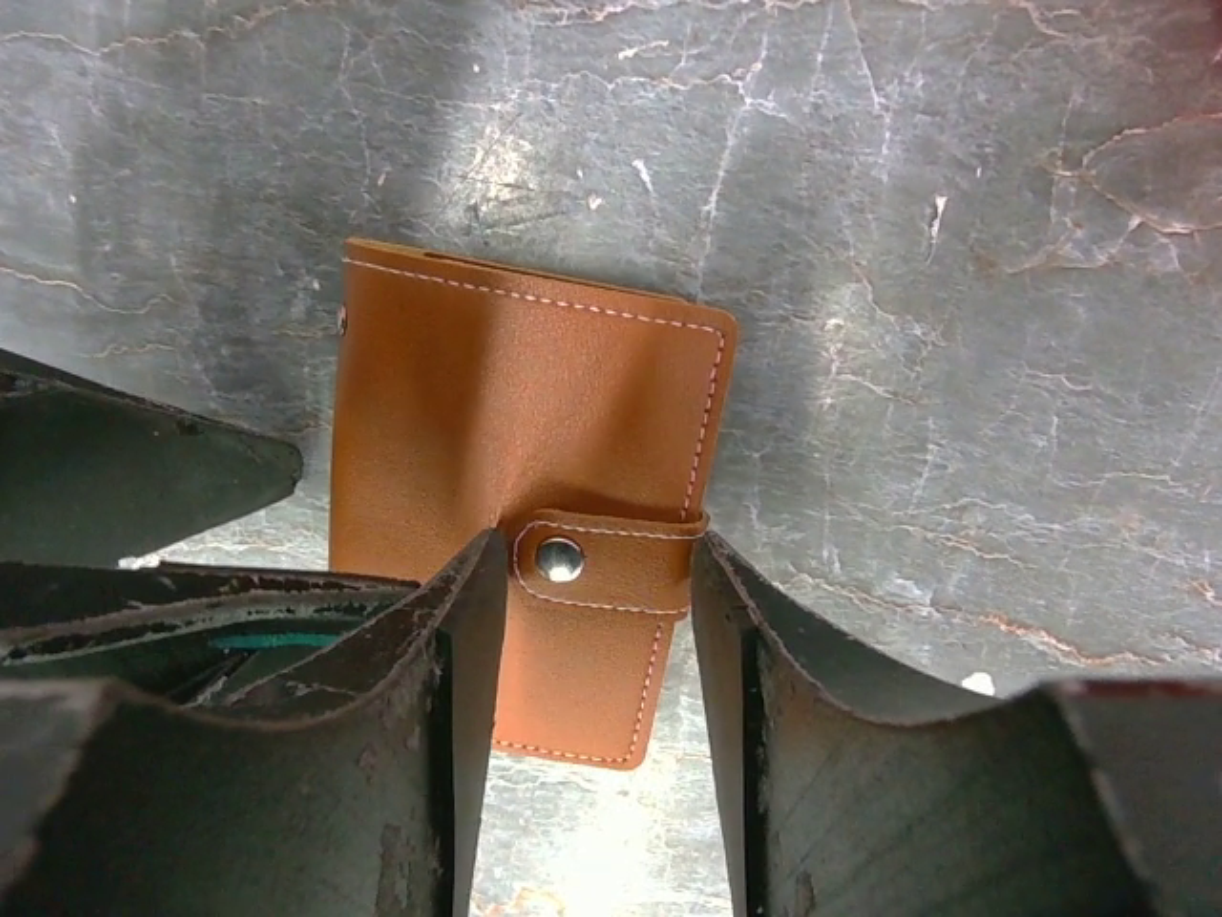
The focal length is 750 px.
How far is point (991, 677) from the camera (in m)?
0.17
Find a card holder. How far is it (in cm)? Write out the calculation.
Position in the image: (541, 409)
Edge pixels: (333, 479), (697, 537)
Size in the image = sqrt((697 - 333)**2 + (537 - 479)**2) = 369 px
Actual size ~ 7.7 cm
Depth = focal length * actual size / size in the image = 750 * 7.7 / 369 = 15.7 cm
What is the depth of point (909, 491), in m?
0.16
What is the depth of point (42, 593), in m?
0.09
